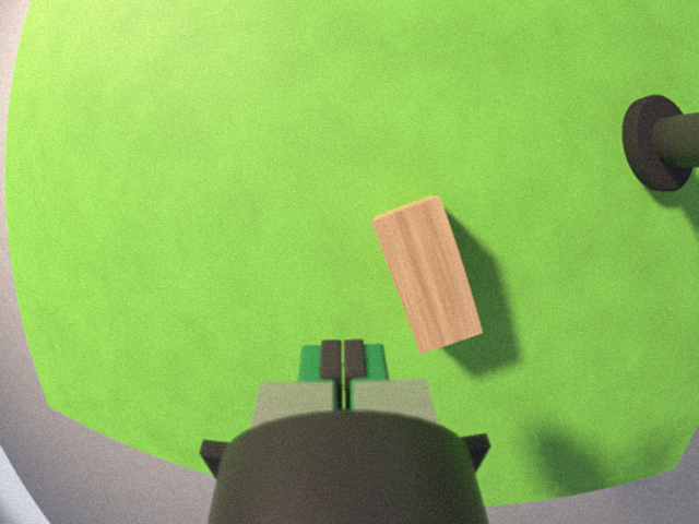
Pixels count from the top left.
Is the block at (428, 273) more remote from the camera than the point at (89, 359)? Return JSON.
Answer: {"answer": false}
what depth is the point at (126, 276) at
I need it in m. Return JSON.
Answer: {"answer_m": 0.316}
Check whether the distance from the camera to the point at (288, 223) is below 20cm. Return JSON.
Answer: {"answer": false}
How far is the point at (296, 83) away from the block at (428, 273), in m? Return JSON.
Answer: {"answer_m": 0.186}
